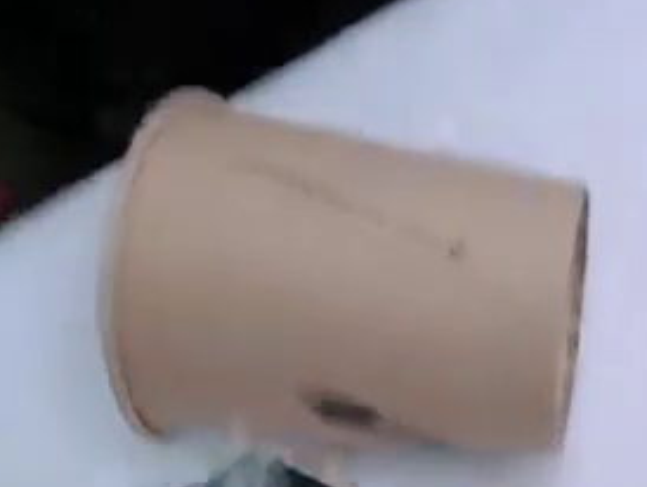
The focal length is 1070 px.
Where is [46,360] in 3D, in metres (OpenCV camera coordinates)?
(-0.062, 0.026, 0.239)

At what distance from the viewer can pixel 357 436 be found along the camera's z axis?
0.701ft

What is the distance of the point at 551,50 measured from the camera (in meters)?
0.23

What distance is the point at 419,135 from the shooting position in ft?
0.77

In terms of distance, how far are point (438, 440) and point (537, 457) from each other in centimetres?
1.9

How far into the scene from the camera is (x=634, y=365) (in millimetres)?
207

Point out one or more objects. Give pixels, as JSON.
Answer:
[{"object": "loose paper cup", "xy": [345, 282]}]

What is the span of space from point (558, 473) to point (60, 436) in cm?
10.6

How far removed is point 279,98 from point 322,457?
0.271 feet

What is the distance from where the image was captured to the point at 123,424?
0.23 metres

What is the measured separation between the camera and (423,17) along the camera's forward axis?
0.24 meters

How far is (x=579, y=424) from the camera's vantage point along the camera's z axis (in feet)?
0.68

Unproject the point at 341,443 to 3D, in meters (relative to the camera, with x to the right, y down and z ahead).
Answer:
(0.004, 0.041, 0.216)

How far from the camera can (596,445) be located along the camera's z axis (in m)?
0.20
